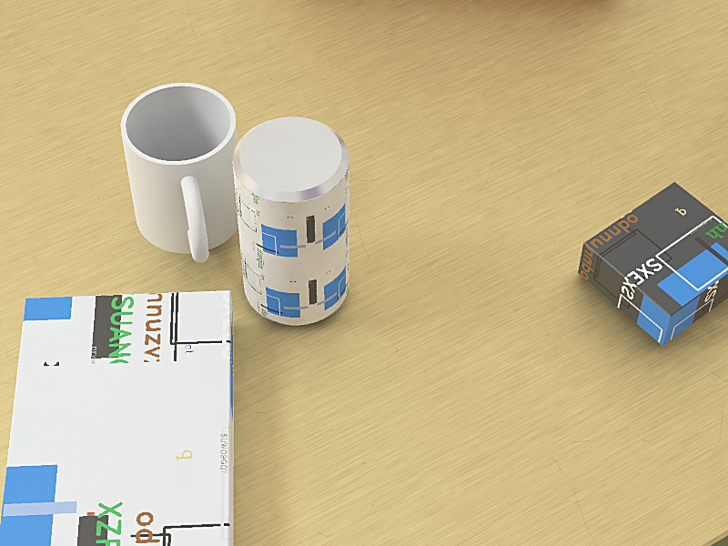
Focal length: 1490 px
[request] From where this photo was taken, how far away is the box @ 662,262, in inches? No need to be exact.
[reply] 36 inches
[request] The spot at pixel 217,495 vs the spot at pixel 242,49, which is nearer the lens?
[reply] the spot at pixel 217,495
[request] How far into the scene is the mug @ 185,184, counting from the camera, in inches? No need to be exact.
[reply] 35 inches
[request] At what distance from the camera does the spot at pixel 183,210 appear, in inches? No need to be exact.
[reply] 36 inches
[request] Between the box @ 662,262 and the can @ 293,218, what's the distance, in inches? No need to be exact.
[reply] 9 inches
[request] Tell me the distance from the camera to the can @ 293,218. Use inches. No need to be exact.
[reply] 33 inches
